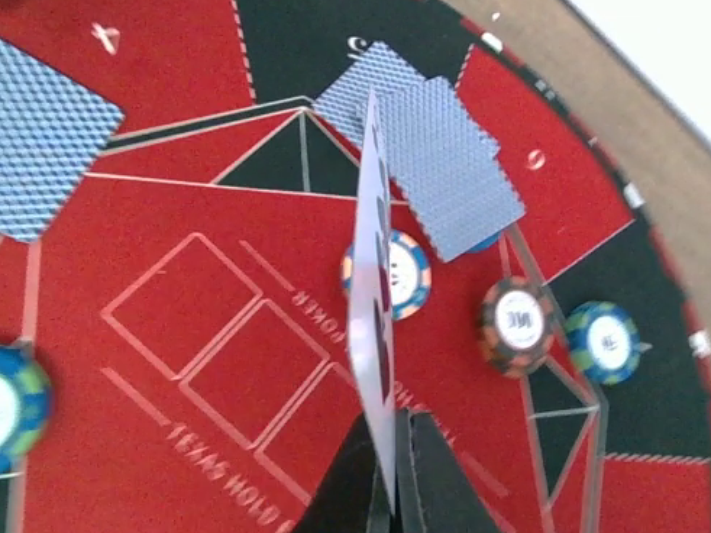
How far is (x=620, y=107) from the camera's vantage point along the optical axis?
0.356m

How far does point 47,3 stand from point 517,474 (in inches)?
10.94

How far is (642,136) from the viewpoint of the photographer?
0.357m

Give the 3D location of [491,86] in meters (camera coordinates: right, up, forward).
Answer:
(0.077, 0.102, 0.311)

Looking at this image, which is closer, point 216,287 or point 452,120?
point 216,287

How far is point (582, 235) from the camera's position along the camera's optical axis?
308 millimetres

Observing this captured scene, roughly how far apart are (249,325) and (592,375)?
17.3 cm

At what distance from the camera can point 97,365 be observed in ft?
0.649

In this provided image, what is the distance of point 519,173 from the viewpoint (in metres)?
0.301

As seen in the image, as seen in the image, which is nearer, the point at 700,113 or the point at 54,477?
the point at 54,477

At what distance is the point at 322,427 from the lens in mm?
223

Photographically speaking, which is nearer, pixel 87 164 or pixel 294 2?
pixel 87 164

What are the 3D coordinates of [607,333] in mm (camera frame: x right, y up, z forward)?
(129, -34, 284)

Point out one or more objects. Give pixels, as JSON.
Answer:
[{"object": "single card", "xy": [377, 329]}]

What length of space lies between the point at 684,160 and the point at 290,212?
0.287 m

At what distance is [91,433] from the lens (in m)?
0.192

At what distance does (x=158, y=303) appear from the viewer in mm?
211

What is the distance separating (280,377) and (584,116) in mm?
246
